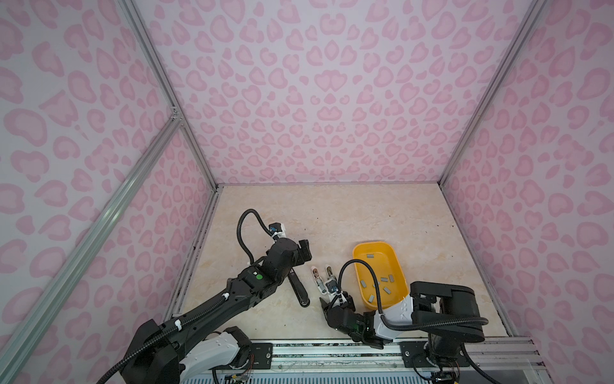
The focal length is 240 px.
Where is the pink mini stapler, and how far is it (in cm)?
(314, 269), 86.9 cm
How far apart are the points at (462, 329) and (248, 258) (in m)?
0.491
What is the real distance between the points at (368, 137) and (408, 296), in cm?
74.4
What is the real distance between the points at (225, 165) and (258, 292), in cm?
80.4
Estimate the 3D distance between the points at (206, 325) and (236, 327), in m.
0.267
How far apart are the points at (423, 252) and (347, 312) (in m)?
0.500
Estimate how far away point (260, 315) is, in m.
0.834
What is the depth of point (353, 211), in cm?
112.9
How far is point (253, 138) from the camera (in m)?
1.066
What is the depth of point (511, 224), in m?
0.856
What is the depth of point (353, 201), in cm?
116.7
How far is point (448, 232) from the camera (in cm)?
105.0
